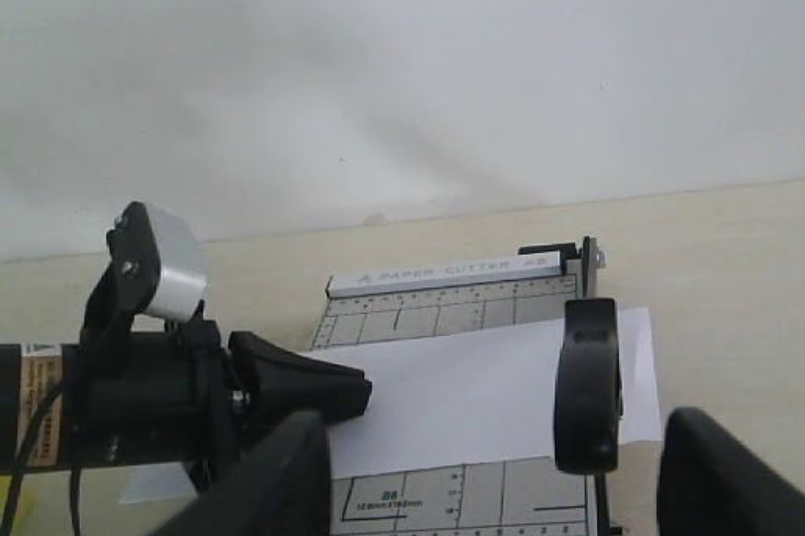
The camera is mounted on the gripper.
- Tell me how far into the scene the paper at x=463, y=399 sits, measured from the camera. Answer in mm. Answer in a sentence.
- The depth is 427 mm.
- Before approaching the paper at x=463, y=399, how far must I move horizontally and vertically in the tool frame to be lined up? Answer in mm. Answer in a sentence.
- Move the gripper 16 mm left and 152 mm down.
